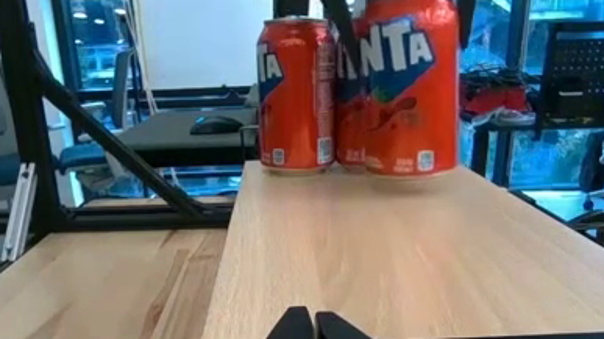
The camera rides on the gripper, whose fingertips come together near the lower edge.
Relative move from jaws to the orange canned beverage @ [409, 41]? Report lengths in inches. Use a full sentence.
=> Relative to the gripper's fingertips, the orange canned beverage @ [409, 41] is positioned 2.9in to the right, 2.5in up and 9.8in forward.
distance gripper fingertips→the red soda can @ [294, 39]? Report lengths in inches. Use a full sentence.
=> From the fingertips, the distance to the red soda can @ [294, 39] comes to 12.5in.
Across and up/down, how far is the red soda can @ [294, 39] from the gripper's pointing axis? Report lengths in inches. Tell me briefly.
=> You'd move 0.1in to the right and 2.6in up.
